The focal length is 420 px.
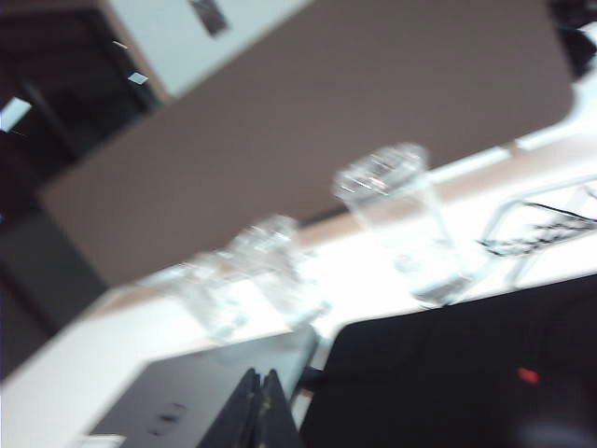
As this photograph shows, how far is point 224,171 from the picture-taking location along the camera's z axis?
858 millimetres

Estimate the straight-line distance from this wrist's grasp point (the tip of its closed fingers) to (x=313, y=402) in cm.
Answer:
32.4

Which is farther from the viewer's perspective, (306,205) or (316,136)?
(306,205)

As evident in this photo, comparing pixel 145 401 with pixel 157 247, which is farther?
pixel 157 247

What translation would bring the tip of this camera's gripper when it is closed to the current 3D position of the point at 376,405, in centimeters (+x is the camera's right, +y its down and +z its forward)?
(6.8, 11.3, 25.4)

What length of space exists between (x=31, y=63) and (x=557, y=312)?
14.384ft

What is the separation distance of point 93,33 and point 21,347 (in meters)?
2.907

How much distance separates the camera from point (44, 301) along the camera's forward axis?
10.698 feet

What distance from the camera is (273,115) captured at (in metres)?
0.753

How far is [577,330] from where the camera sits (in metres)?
0.310

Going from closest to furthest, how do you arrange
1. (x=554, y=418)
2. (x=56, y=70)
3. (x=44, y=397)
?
(x=554, y=418) < (x=44, y=397) < (x=56, y=70)

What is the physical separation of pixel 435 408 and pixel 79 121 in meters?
4.225

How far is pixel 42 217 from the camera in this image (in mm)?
3402

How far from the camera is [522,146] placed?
65.6 centimetres

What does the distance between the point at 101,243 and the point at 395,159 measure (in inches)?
38.25

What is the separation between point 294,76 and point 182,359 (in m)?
0.472

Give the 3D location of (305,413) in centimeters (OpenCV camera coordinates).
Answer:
(0.1, 17.3, 38.6)

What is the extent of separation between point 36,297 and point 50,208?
255.8cm

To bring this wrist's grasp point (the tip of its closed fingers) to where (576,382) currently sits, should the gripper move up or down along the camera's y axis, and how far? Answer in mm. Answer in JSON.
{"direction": "down", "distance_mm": 66}

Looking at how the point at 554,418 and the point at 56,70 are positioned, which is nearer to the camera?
the point at 554,418

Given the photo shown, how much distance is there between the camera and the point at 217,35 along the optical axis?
2369mm

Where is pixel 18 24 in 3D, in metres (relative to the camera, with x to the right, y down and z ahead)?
(-2.420, -1.676, 3.576)

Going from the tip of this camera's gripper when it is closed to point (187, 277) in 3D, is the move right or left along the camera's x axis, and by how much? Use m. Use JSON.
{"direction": "left", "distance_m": 0.151}

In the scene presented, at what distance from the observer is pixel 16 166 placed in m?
3.376

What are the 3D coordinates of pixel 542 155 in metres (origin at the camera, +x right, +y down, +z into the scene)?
(0.339, -0.095, 0.605)

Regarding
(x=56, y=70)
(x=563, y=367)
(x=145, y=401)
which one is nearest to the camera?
(x=563, y=367)

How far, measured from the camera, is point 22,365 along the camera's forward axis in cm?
306.2
